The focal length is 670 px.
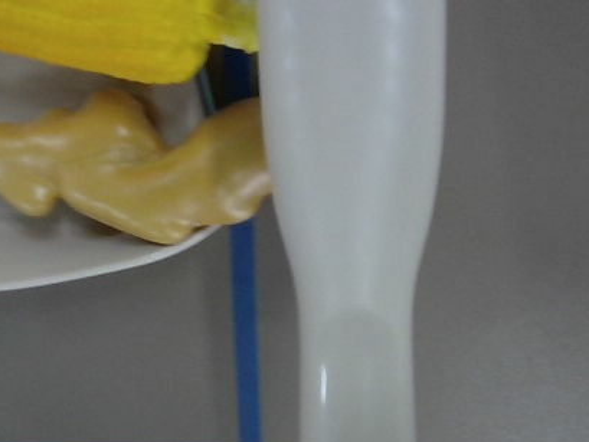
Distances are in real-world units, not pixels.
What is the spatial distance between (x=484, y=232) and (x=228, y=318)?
0.11m

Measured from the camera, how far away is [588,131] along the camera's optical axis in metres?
0.25

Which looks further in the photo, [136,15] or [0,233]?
[0,233]

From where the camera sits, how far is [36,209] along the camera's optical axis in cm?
24.3

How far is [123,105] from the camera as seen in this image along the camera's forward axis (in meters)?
0.23

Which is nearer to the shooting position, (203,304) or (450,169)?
(450,169)

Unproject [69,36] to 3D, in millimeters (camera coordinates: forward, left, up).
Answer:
(209, 70, 57)

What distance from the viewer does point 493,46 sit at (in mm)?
243

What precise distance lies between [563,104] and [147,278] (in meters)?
0.18

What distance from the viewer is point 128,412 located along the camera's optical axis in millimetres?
298

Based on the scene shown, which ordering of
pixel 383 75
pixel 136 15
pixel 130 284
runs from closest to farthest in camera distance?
pixel 383 75
pixel 136 15
pixel 130 284

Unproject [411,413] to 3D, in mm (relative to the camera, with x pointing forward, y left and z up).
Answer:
(142, -25, -42)

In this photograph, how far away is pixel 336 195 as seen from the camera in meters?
0.14

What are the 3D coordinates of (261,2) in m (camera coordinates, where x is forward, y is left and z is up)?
(0.143, 0.007, 0.047)

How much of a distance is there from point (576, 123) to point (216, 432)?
0.20 metres

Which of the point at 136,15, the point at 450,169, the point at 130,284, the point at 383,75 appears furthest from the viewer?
the point at 130,284

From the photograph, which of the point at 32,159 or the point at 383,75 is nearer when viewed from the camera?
the point at 383,75

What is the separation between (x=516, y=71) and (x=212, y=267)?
140 millimetres

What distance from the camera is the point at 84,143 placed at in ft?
0.75

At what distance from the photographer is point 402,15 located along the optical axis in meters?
0.14

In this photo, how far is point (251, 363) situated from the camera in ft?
0.94

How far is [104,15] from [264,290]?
0.411 ft
